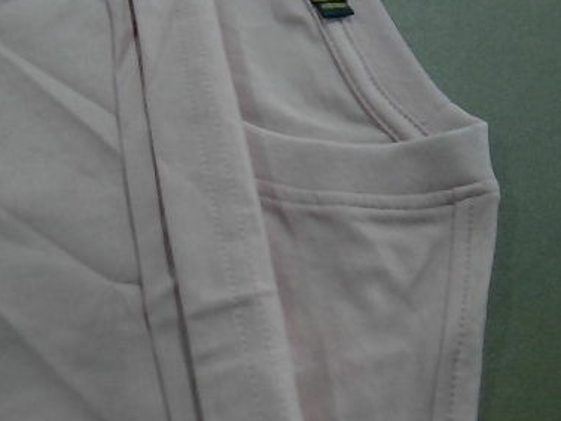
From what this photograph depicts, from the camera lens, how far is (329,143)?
203 millimetres

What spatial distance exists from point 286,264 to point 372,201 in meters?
0.031

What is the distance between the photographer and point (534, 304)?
0.187 meters

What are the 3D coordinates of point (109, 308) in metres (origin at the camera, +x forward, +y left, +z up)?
(0.179, 0.045, -0.026)

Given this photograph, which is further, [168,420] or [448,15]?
[448,15]

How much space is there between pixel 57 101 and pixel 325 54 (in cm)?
8.3

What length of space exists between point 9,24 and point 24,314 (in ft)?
0.313

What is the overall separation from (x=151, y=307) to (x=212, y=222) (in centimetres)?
2.9

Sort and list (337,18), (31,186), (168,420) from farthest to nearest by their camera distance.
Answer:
(337,18)
(31,186)
(168,420)

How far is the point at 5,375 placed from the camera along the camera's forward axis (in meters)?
0.170

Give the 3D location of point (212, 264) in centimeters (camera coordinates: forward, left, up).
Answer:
(18.5, 1.9, -1.5)

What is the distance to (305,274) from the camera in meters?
0.186

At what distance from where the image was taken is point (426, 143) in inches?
8.07

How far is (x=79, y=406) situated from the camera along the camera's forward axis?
16.8cm

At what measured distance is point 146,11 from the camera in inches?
8.53

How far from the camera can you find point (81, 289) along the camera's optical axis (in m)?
0.181

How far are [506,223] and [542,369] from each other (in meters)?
0.042

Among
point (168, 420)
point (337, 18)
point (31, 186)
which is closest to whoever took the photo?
point (168, 420)

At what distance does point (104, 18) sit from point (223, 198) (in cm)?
7.4

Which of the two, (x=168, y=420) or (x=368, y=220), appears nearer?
(x=168, y=420)

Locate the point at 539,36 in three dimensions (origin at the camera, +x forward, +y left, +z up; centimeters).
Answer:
(22.6, -8.4, 5.6)

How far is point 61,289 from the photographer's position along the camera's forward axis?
0.180 meters

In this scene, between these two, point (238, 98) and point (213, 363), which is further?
point (238, 98)
